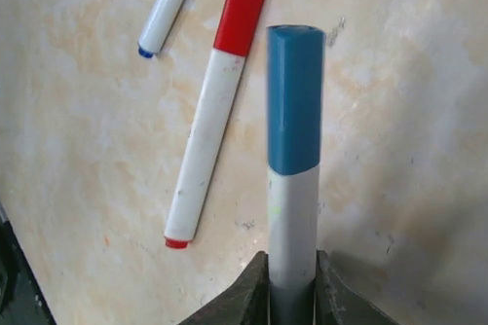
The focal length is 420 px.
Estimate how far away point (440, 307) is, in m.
0.125
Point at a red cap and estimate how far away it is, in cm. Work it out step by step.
Pixel: (243, 28)
Endpoints: (224, 5), (259, 15)
Size in pixels = √((259 - 224)² + (15 - 5)²) = 36 px
Physical size ≈ 1.3 cm
Depth = focal length × physical size / size in pixels = 420 × 1.3 / 36 = 15.2 cm
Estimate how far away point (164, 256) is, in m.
0.217
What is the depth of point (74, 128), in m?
0.262
